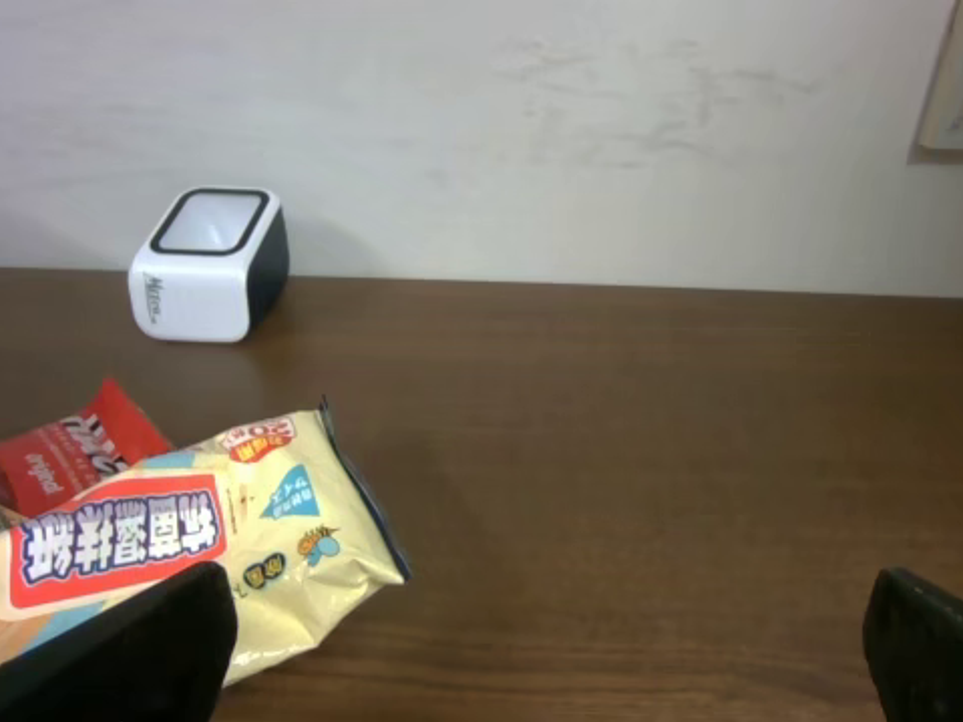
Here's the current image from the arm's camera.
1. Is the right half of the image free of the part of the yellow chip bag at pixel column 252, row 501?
yes
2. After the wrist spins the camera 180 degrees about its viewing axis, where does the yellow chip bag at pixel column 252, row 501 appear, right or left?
right
